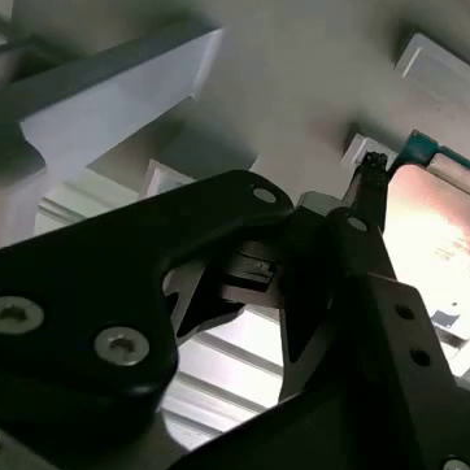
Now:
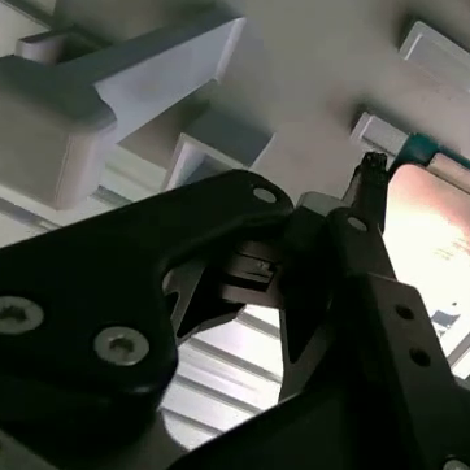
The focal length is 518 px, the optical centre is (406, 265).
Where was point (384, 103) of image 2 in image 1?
[380, 122]
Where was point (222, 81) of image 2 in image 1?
[200, 98]
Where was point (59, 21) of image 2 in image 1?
[16, 32]
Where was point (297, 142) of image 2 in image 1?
[284, 164]
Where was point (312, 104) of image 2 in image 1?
[300, 124]
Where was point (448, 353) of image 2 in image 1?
hidden
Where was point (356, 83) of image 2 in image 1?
[348, 101]
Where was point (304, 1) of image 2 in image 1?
[290, 11]
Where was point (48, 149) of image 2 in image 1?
out of view
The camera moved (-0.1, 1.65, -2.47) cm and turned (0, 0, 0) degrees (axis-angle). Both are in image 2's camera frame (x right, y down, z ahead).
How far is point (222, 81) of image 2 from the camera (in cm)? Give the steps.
Match in image 1: (200, 98)
Lens distortion: small
With the camera's turn undone = (200, 98) rotated by (0, 0, 0) degrees = (200, 98)
Parallax in x = 200 − 222 = -22 px
Pixels from centre = 200 − 406 = -206 px
Depth = (focal length × move right − pixels from centre × move ahead) ÷ parallax = (518 × (-0.1) − (-206) × (-2.47)) ÷ (-22) = (-51.8 − 508.82) ÷ (-22) = -560.62 ÷ (-22) = 25.5 cm
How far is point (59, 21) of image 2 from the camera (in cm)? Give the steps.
Match in image 1: (16, 32)
Lens distortion: too large to triangulate
Depth by eye ≈ 23.8 cm
